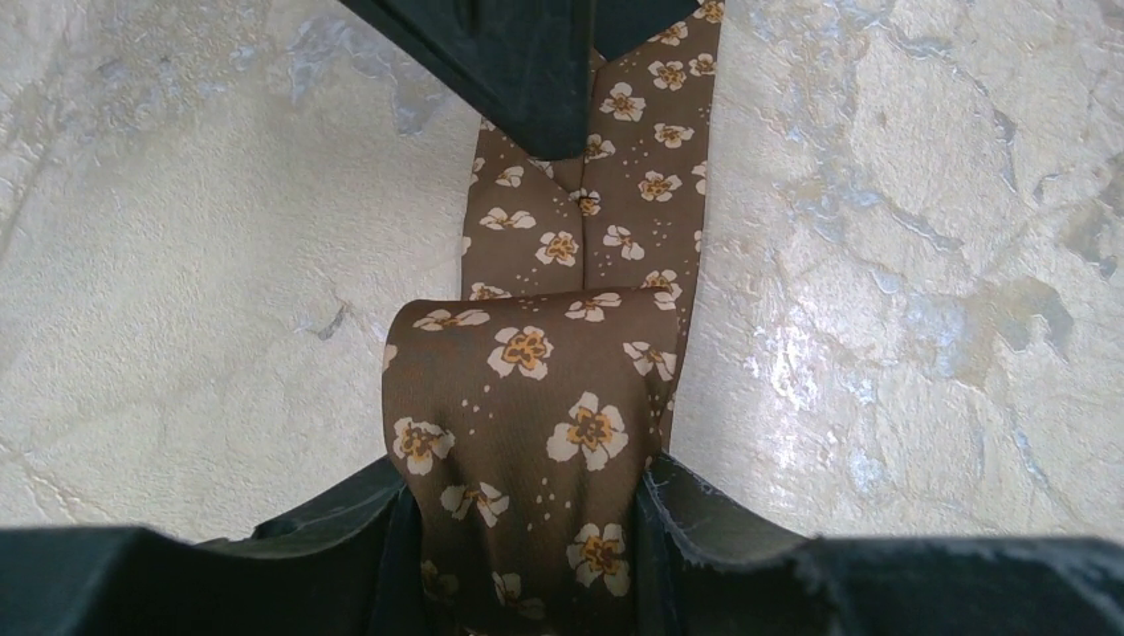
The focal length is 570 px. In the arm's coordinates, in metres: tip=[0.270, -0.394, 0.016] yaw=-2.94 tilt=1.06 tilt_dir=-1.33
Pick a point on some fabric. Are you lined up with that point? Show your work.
Fabric: at (532, 371)
Where the gripper would land if it went straight down: (541, 414)
Error right in the image ≈ 0.005 m
Error up in the image ≈ 0.003 m
Image right, in the arm's axes = (cos(yaw), sin(yaw)) = (cos(-2.94), sin(-2.94)) = (-0.980, -0.200)
Image up, in the arm's axes = (-sin(yaw), cos(yaw)) = (0.200, -0.980)
Move = error right * image right + error up * image up = 0.005 * (-0.980, -0.200) + 0.003 * (0.200, -0.980) = (-0.004, -0.004) m
New position = tip + move = (0.270, -0.394) + (-0.004, -0.004) = (0.266, -0.398) m
Length of the move = sqrt((-0.004)^2 + (-0.004)^2) = 0.006 m
Lined up (within 0.02 m)? 0.006 < 0.02, so yes
